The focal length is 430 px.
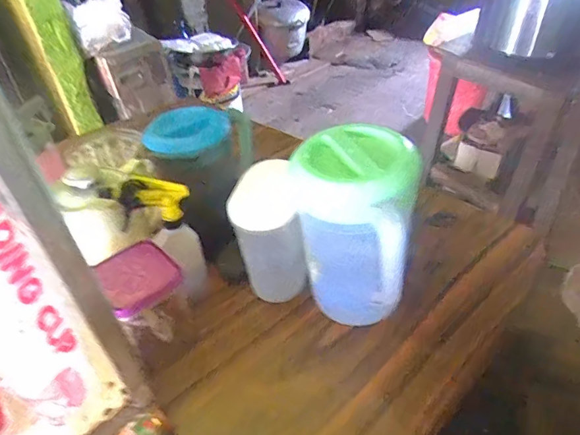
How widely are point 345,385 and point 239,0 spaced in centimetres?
258.8

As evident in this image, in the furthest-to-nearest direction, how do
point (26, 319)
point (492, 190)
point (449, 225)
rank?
1. point (492, 190)
2. point (449, 225)
3. point (26, 319)

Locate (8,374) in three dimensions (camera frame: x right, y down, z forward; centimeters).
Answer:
(-28.9, 16.1, 43.8)

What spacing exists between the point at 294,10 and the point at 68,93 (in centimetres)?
160.4

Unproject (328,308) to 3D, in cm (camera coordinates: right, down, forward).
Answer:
(5.6, 13.4, 62.5)

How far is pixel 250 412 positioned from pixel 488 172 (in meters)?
1.573

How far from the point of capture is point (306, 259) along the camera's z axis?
58.3cm

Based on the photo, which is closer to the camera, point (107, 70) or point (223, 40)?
point (107, 70)

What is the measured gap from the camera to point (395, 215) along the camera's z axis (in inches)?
17.89

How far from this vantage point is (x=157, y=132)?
624 mm

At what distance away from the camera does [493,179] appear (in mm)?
1772

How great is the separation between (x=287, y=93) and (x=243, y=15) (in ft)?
1.939

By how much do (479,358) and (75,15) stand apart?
5.347 feet

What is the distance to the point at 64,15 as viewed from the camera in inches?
58.22

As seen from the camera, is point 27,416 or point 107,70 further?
point 107,70

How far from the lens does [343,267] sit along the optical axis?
0.543 meters

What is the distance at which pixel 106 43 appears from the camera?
1572 millimetres

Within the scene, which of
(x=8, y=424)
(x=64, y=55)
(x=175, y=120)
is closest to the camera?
(x=8, y=424)

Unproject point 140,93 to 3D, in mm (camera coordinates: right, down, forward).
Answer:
(-597, -492, 1700)

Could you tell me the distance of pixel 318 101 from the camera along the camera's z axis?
94.96 inches

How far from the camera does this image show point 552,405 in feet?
3.676

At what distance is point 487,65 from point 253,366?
1277 millimetres

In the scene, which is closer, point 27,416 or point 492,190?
point 27,416
